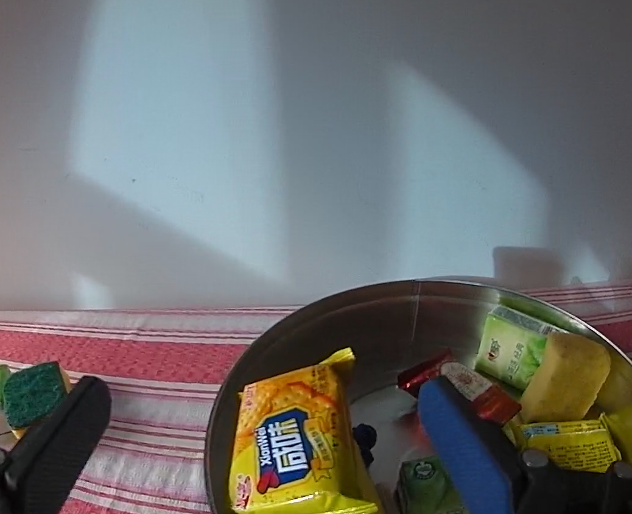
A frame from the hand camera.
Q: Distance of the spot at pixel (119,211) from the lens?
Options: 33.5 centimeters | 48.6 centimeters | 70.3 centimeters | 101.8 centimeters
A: 33.5 centimeters
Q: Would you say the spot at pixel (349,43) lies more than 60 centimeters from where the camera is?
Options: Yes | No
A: No
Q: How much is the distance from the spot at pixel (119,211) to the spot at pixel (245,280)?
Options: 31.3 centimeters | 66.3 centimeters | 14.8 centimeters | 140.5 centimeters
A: 14.8 centimeters
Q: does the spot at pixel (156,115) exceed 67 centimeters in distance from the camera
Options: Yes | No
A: No
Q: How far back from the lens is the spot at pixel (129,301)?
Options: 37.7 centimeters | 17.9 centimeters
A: 37.7 centimeters
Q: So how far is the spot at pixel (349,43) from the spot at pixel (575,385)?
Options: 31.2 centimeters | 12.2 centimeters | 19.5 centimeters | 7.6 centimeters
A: 31.2 centimeters
